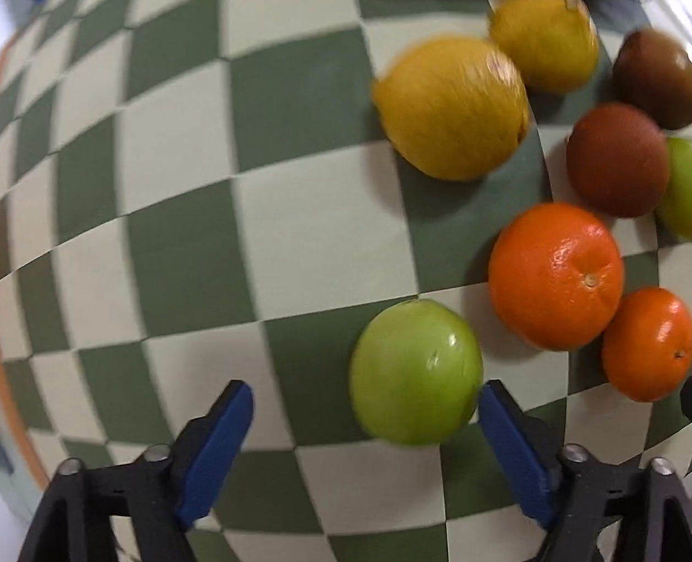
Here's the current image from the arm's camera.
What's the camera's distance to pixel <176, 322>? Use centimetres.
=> That's 18.7 cm.
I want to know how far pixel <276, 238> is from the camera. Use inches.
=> Close to 7.0 in.
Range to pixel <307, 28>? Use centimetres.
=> It's roughly 16.6 cm from the lens.
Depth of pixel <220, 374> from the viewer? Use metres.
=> Approximately 0.186 m.
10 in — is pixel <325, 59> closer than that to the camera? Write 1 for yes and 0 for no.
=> 1
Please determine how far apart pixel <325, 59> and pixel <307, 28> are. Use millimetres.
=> About 30 mm apart.
